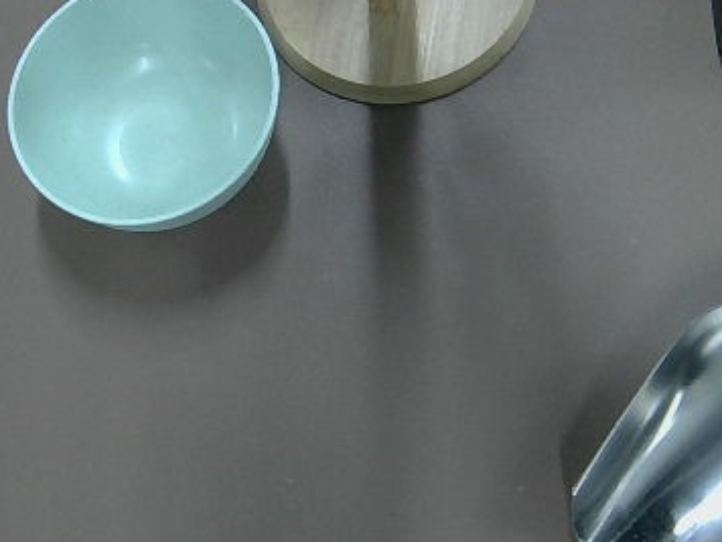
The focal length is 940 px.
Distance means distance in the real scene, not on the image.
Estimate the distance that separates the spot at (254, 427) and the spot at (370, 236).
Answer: The direct distance between the spot at (254, 427) and the spot at (370, 236) works out to 110mm.
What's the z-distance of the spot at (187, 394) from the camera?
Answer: Measured from the camera, the spot at (187, 394) is 456mm away.
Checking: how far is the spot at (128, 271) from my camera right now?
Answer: In this image, the depth of the spot at (128, 271) is roughly 476mm.
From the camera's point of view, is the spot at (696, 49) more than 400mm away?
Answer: Yes
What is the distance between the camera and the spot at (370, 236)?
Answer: Measured from the camera, the spot at (370, 236) is 472mm away.
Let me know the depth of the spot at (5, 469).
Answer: The spot at (5, 469) sits 451mm from the camera.
